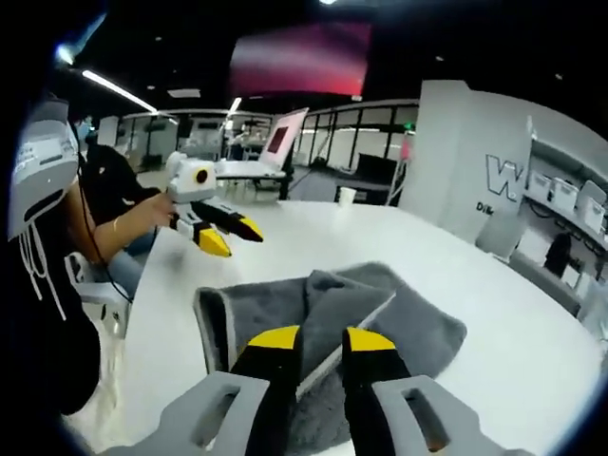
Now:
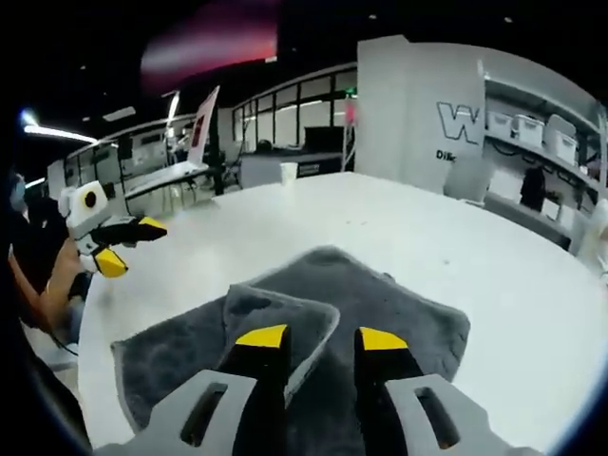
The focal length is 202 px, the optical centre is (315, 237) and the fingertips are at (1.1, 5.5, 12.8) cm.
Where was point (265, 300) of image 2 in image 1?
[341, 284]
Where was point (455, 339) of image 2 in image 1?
[455, 341]
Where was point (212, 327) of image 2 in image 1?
[295, 295]
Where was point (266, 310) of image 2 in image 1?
[344, 289]
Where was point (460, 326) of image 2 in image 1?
[460, 331]
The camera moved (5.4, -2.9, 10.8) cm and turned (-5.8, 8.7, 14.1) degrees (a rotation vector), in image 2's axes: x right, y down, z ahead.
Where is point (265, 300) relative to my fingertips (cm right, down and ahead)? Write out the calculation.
Match in image 1: (341, 284)
Lens distortion: too large to triangulate
Depth by eye ≈ 18.3 cm
Right of the camera ≈ -4.8 cm
Down from the camera ≈ 6.1 cm
Offset = (right, down, depth) - fingertips = (-4.8, 6.1, 18.3) - (1.1, 5.5, 12.8) = (-5.9, 0.6, 5.5) cm
Between the fingers? no
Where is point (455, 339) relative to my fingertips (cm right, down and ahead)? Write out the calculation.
Match in image 1: (455, 341)
Lens distortion: too large to triangulate
Depth by eye ≈ 15.0 cm
Right of the camera ≈ 14.4 cm
Down from the camera ≈ 10.5 cm
Offset = (right, down, depth) - fingertips = (14.4, 10.5, 15.0) - (1.1, 5.5, 12.8) = (13.3, 5.0, 2.2) cm
Between the fingers? no
